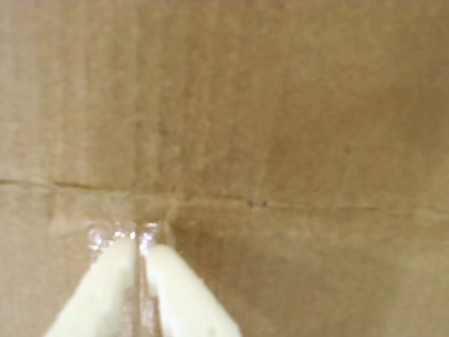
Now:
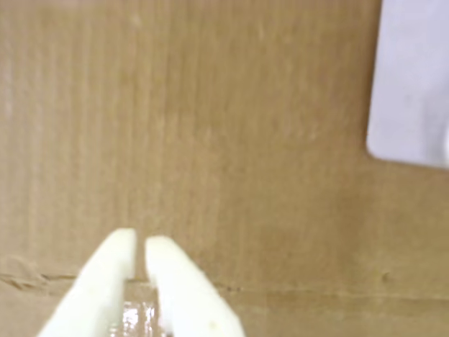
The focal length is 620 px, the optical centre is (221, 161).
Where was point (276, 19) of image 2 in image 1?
out of view
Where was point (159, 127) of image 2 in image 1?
out of view
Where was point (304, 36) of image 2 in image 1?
out of view
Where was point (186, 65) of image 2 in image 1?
out of view
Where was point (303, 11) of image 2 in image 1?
out of view
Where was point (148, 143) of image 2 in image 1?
out of view
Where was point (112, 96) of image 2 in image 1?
out of view
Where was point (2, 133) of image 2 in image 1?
out of view
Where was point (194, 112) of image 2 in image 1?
out of view
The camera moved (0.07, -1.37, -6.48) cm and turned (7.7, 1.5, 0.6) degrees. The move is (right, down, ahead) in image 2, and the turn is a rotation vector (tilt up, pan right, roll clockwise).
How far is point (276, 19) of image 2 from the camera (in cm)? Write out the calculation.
Same point in image 1: out of view, so can't triangulate
Depth by eye ≈ 18.1 cm
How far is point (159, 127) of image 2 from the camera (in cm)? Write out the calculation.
Same point in image 1: out of view, so can't triangulate
Depth by eye ≈ 17.8 cm
